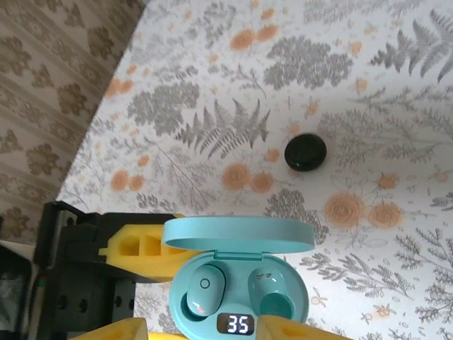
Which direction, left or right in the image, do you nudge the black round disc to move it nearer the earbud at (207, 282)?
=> Left.
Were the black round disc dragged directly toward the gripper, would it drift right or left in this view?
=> Left.
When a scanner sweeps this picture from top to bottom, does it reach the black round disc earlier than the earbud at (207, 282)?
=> Yes.
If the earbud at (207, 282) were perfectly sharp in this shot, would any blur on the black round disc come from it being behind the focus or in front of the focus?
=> Behind the focus.
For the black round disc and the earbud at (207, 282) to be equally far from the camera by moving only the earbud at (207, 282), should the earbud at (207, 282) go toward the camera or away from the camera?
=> Away from the camera.
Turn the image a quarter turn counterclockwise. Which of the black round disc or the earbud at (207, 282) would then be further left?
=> The black round disc.
